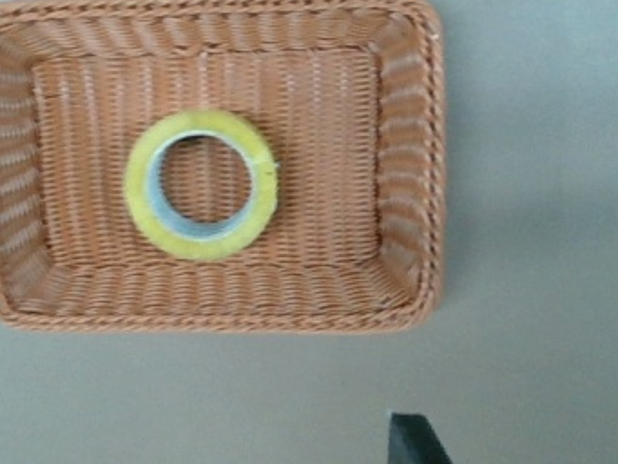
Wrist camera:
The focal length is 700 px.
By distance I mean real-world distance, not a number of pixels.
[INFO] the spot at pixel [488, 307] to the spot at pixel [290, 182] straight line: 19.1cm
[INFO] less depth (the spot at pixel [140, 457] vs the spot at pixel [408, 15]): the spot at pixel [408, 15]
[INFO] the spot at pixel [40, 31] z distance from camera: 49.5cm
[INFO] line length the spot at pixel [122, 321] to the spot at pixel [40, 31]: 22.6cm
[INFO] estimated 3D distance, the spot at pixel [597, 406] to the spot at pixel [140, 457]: 38.6cm
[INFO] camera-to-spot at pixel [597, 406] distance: 61.8cm
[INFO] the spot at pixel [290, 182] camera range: 56.3cm
